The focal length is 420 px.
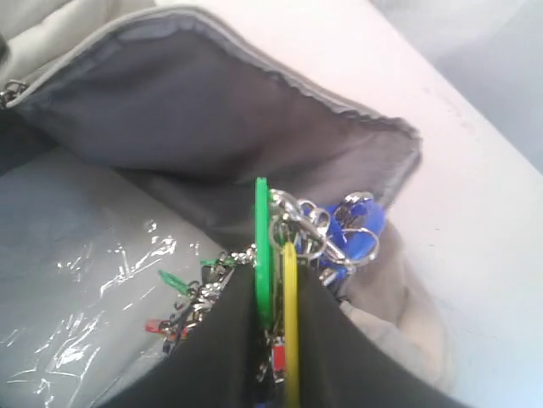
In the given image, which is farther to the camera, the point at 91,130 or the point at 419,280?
the point at 419,280

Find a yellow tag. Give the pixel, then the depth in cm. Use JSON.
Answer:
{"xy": [291, 323], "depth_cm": 9.2}

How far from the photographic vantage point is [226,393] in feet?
0.202

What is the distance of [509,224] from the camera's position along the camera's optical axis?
0.533 meters

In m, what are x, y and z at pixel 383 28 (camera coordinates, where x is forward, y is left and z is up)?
(0.601, -0.160, 0.224)

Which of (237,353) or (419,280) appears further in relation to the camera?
(419,280)

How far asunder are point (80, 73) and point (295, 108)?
168 mm

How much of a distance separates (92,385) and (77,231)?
0.392ft

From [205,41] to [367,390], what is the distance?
29.6 cm

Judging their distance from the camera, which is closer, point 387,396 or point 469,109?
point 387,396

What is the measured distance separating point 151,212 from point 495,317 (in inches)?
15.70

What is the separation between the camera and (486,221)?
0.526 meters

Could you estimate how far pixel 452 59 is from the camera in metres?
0.630

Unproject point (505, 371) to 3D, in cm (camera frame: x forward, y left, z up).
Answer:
(46.0, -25.5, -20.2)

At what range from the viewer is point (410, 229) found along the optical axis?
494mm

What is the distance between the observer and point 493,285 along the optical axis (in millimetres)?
495

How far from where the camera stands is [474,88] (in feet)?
2.074

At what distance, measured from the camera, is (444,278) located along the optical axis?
482 mm
